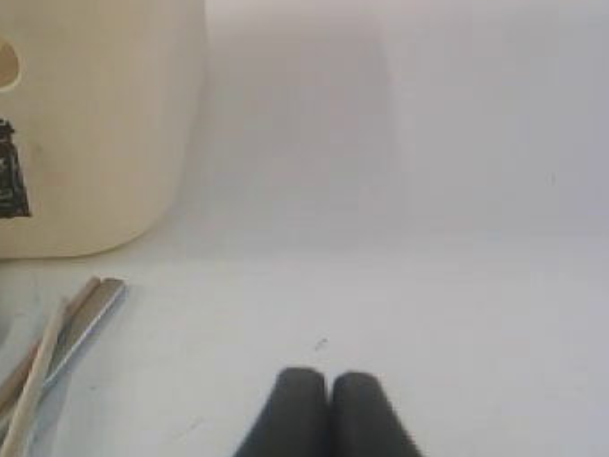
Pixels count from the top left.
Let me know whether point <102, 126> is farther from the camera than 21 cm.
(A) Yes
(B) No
A
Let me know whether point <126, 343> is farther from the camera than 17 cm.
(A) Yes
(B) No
A
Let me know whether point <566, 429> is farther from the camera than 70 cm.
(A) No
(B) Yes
A
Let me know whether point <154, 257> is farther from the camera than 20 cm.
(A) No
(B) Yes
B
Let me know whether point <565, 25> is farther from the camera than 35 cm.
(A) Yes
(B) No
A
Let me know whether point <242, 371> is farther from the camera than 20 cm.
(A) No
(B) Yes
B
